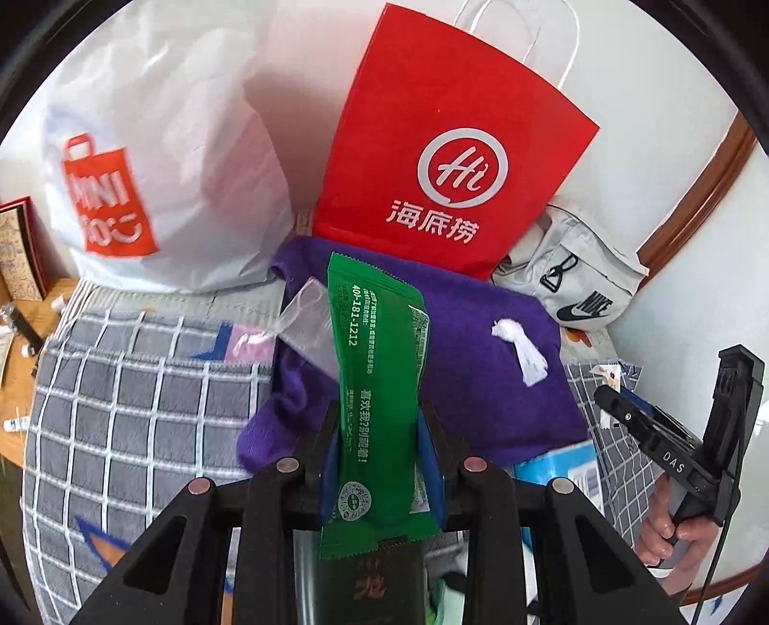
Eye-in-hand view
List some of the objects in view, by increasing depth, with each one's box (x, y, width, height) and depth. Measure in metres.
red paper bag: [313, 4, 285, 275]; 0.208 m
blue plastic package: [511, 440, 93, 109]; 0.221 m
purple cloth: [237, 237, 351, 235]; 0.301 m
white crumpled tissue: [491, 319, 56, 68]; 0.322 m
white Nike bag: [492, 196, 156, 135]; 0.349 m

